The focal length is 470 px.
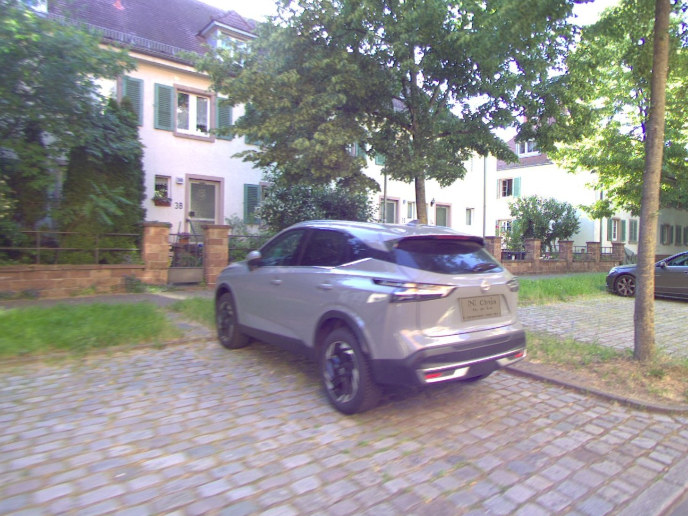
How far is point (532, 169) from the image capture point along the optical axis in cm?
3010

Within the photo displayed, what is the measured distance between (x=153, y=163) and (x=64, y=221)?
5280mm

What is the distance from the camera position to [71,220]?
34.1 feet

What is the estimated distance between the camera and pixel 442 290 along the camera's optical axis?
352cm

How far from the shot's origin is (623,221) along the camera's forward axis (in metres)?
28.7

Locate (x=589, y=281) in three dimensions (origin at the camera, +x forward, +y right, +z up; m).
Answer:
(14.71, 7.99, -0.74)

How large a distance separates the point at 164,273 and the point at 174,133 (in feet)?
19.0

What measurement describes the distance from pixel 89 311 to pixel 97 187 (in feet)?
12.7

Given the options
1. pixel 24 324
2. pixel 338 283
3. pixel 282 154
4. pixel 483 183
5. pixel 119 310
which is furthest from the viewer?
pixel 483 183

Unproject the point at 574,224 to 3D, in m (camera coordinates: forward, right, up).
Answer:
(26.45, 13.48, 1.88)

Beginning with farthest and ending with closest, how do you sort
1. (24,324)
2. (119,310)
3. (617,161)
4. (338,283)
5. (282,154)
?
(617,161), (282,154), (119,310), (24,324), (338,283)

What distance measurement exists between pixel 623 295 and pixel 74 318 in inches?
507

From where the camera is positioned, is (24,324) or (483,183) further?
(483,183)

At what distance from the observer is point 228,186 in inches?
638

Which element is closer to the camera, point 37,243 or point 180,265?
point 37,243

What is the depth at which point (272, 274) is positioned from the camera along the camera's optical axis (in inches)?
202

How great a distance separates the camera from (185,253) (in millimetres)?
14489

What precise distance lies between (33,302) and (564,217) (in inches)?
1000

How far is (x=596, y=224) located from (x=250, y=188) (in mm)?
20881

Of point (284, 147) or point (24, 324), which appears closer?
point (24, 324)

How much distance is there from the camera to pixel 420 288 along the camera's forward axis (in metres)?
3.58

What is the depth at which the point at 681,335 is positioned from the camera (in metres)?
7.28

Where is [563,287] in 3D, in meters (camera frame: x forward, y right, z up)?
(12.51, 6.05, -0.79)
